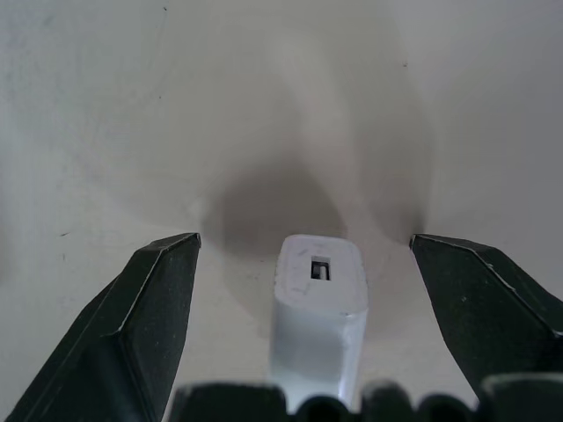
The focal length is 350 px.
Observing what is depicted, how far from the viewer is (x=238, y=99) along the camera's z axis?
95mm

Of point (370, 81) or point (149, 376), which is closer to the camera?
point (149, 376)

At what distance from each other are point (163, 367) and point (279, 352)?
2.7 cm

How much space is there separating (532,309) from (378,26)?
72mm

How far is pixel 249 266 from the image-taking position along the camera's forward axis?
0.369ft

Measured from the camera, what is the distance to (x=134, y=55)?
0.094 metres

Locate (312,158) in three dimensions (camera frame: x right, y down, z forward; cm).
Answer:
(1.0, -1.5, 9.8)

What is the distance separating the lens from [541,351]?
0.060 metres

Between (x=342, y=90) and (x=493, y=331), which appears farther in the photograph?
(x=342, y=90)

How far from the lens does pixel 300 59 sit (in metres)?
0.090

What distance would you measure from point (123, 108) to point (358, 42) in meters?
0.066

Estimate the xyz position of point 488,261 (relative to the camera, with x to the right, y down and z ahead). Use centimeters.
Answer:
(4.4, 1.1, 7.2)

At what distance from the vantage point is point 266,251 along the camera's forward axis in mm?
109

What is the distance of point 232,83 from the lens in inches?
3.69

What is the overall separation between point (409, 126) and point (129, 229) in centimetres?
9.0

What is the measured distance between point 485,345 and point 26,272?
140mm

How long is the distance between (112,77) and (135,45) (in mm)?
11

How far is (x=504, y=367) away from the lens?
67mm

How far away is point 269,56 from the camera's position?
0.090m

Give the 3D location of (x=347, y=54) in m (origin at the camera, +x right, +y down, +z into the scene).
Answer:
(0.018, -0.040, 0.089)
